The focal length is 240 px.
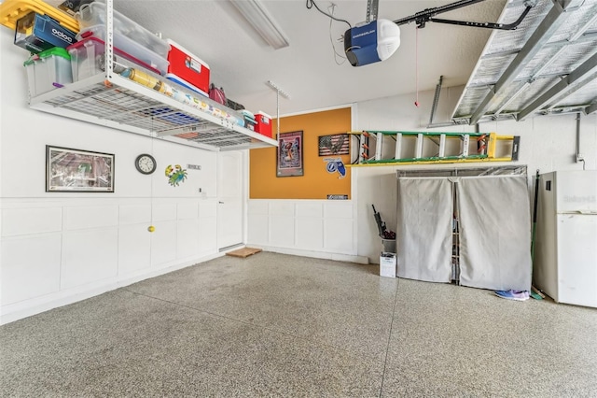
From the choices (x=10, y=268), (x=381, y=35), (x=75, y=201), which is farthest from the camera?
(x=75, y=201)

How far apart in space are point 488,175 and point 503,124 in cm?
90

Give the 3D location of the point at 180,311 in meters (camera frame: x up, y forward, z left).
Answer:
(-1.27, 2.67, 1.33)

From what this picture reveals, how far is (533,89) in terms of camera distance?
2.93 m

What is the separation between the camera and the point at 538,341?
7.05 feet

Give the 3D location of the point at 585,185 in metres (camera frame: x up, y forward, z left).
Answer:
(0.16, 2.83, -3.44)

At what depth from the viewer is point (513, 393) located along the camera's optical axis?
1582 millimetres

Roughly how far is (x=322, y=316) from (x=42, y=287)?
3103 mm

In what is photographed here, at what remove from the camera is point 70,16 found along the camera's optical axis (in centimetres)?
208

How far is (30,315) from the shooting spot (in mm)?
2527

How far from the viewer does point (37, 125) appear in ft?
8.44

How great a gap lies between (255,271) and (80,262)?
2.33 meters

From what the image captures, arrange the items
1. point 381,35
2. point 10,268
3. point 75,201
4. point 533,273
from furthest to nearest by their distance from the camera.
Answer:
1. point 533,273
2. point 75,201
3. point 10,268
4. point 381,35

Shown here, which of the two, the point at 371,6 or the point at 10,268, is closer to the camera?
the point at 371,6

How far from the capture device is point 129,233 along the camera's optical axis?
11.3 ft

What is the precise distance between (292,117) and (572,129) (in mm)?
4602

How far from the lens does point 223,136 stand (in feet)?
12.0

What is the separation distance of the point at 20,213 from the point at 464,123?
602cm

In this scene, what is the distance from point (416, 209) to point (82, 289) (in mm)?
4767

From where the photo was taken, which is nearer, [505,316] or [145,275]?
[505,316]

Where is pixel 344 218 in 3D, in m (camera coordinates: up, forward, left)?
(-0.39, 4.83, -0.94)

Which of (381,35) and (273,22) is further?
(273,22)

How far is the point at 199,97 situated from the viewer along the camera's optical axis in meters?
2.52
